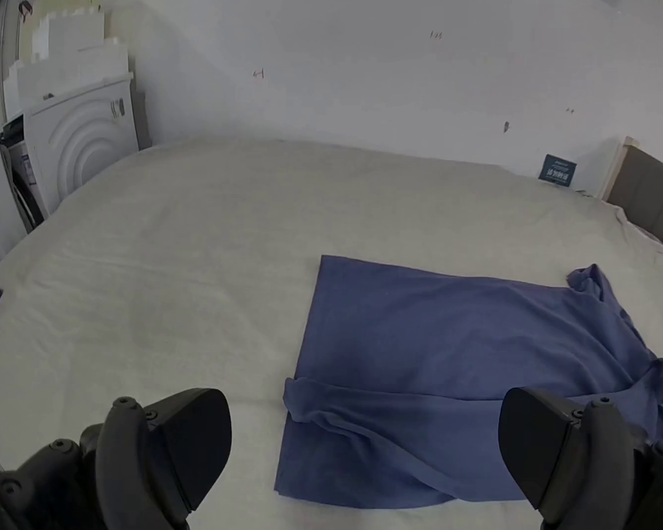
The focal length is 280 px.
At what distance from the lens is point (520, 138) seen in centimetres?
86.7

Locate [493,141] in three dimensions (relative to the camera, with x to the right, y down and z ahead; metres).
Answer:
(0.627, -0.491, 0.906)

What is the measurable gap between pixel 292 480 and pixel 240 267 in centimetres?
31.0

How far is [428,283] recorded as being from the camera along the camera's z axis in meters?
0.405

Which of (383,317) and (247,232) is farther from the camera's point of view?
(247,232)

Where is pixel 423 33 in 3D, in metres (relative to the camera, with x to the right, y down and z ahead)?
(0.296, -0.813, 0.718)

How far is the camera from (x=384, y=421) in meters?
0.259

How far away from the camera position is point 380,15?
2.315 feet

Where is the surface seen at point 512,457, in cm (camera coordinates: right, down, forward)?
(5.9, 6.7, 6.6)

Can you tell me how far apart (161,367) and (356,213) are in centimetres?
44.3

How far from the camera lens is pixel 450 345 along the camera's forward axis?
32.8cm

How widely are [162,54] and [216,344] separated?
132.5 centimetres

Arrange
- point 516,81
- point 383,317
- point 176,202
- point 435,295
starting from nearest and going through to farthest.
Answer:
point 383,317, point 435,295, point 176,202, point 516,81

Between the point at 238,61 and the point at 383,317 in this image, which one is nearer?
the point at 383,317

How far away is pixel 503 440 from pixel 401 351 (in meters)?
0.253

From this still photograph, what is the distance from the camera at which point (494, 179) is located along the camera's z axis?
811 mm

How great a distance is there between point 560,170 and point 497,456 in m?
1.225

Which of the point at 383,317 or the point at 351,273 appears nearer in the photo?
the point at 383,317

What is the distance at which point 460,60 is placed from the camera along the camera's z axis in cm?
74.9

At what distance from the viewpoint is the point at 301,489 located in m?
0.205

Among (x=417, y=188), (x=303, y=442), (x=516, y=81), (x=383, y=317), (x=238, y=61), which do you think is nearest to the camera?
(x=303, y=442)

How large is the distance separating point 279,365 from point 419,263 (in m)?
0.279

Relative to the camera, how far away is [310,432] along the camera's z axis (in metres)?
0.250
